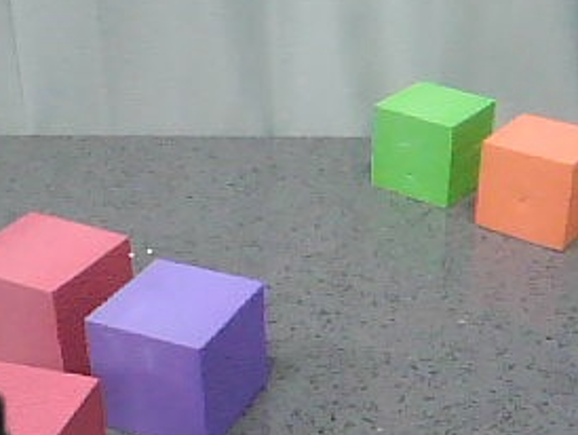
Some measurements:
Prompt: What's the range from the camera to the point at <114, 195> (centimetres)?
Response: about 72.0 centimetres

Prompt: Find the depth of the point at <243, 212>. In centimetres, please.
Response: about 69.4 centimetres

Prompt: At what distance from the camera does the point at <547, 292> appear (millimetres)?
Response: about 595 millimetres

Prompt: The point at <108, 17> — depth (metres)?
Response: about 0.773 metres

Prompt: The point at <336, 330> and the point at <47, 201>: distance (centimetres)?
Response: about 24.8 centimetres

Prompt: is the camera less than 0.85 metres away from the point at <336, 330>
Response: yes

